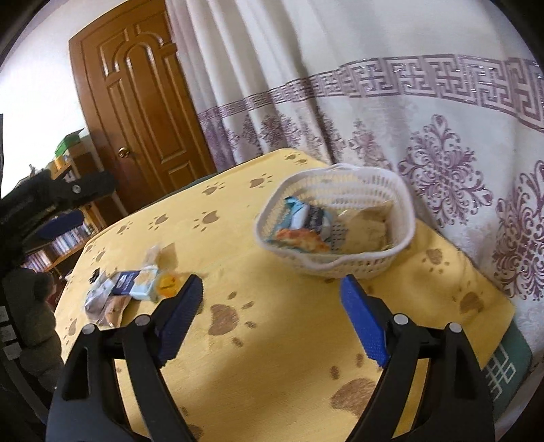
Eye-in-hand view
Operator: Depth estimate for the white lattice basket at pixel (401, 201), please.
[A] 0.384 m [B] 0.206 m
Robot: B
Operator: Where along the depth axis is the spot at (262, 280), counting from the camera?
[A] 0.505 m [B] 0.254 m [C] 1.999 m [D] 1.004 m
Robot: B
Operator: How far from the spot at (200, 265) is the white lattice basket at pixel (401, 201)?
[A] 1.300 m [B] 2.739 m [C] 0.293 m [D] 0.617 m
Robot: C
